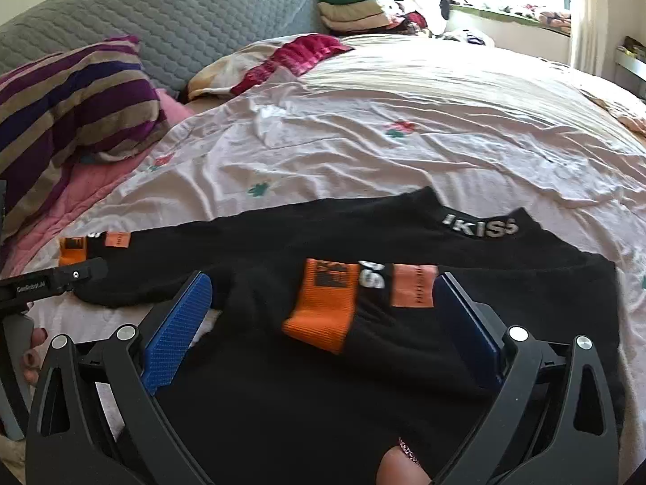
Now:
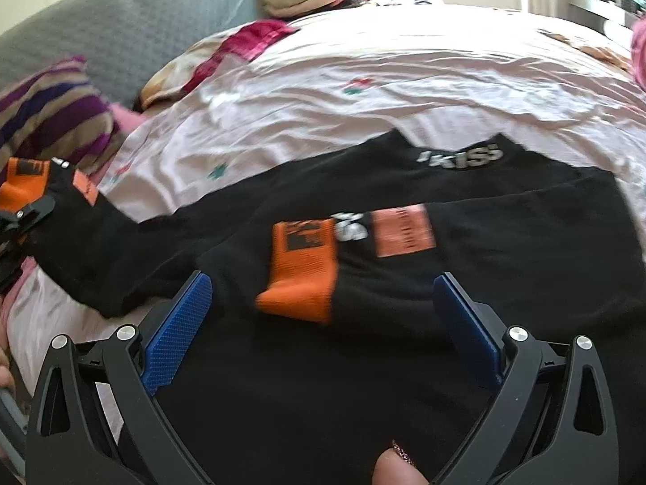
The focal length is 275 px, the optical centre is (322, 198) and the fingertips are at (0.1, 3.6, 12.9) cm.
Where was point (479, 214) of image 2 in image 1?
[484, 284]
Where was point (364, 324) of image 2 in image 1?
[369, 361]
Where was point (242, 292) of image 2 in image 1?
[270, 315]
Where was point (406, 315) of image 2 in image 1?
[404, 361]
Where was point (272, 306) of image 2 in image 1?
[296, 333]
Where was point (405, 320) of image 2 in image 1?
[402, 365]
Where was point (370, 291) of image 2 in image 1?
[379, 335]
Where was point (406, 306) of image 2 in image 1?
[405, 354]
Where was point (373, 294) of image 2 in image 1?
[382, 338]
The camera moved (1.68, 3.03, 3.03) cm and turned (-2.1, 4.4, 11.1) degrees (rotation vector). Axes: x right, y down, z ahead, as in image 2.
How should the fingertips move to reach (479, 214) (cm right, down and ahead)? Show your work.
Match in image 1: (484, 284)
Lens distortion: too large to triangulate
Depth ≈ 20.5 cm
Right of the camera ≈ 13.3 cm
Down from the camera ≈ 1.4 cm
From the fingertips = (right, down, depth) − fingertips = (13.3, 1.4, 20.5) − (0.1, 3.6, 12.9) = (13.2, -2.2, 7.6) cm
Between the fingers? no
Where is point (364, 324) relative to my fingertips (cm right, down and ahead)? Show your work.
Match in image 1: (369, 361)
Lens distortion: too large to triangulate
Depth ≈ 14.9 cm
Right of the camera ≈ 2.5 cm
Down from the camera ≈ 7.4 cm
From the fingertips = (right, down, depth) − fingertips = (2.5, 7.4, 14.9) − (0.1, 3.6, 12.9) = (2.4, 3.8, 2.0) cm
Between the fingers? no
